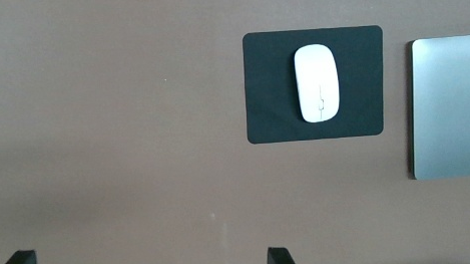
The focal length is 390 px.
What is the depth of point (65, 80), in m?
0.55
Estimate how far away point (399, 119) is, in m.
0.57
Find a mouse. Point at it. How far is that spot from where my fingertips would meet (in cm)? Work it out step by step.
Where the fingertips would meet: at (154, 255), depth: about 16.4 cm
Mouse: at (314, 63), depth: about 54.9 cm
Ahead = object depth - fingertip depth = 54.9 - 16.4 = 38.5 cm
Right of the fingertips: about 20.2 cm
Down from the fingertips: about -12.6 cm
Distance = sqrt(ahead^2 + right^2 + down^2) = sqrt(38.5^2 + 20.2^2 + (-12.6)^2) = 45.3 cm
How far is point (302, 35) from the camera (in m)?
0.55
